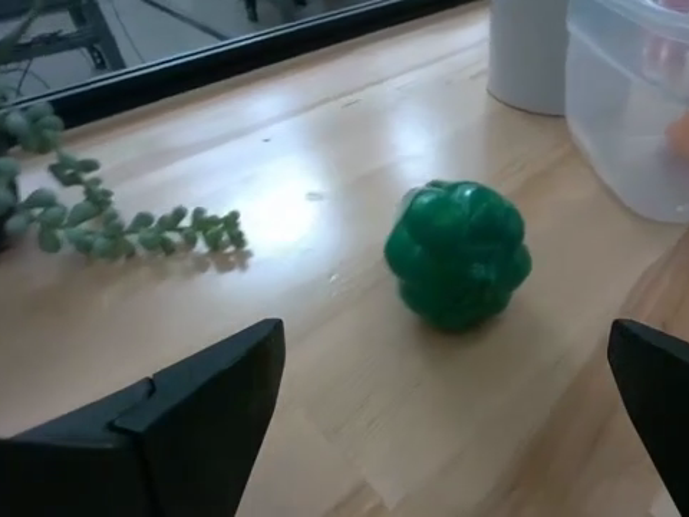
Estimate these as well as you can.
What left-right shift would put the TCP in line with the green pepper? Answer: Right 3 millimeters.
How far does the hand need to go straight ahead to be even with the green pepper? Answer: 36 millimeters.
